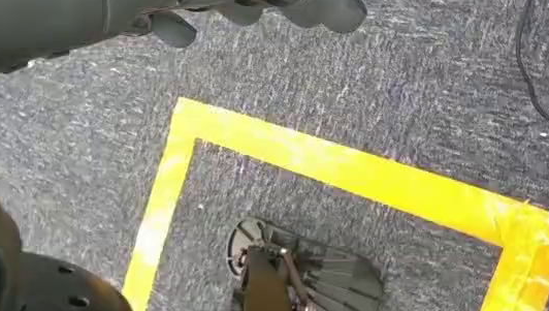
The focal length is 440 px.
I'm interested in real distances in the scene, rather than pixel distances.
What's the spatial distance between the spot at (44, 158) and the spot at (60, 126)?
=> approx. 8.3 centimetres
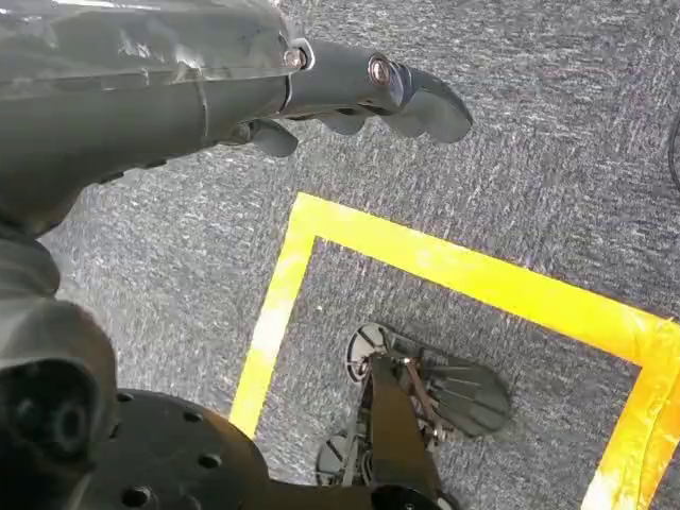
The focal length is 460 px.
What's the spatial distance between the spot at (390, 477) and the spot at (618, 20)?
=> approx. 57.1 centimetres
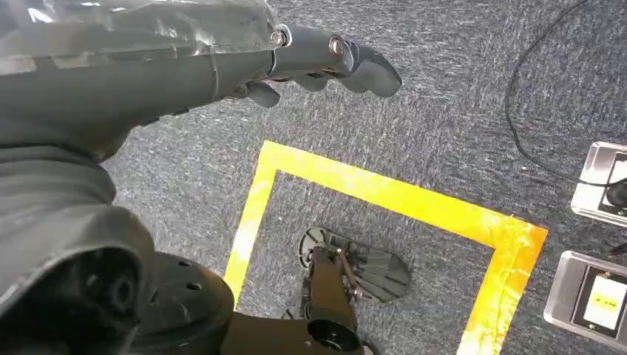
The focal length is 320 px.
What's the spatial distance between the spot at (398, 193) and the spot at (541, 29)?
=> approx. 36.8 centimetres
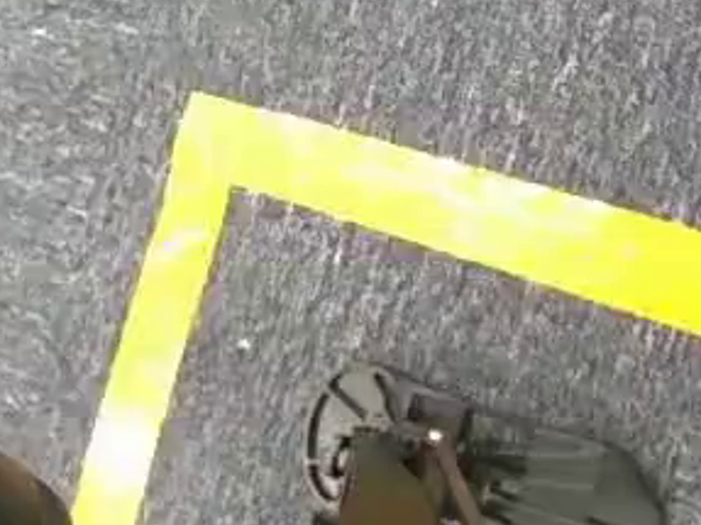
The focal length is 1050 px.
What's the spatial distance between the spot at (3, 213) and the spot at (108, 86)?
=> approx. 15.1 centimetres
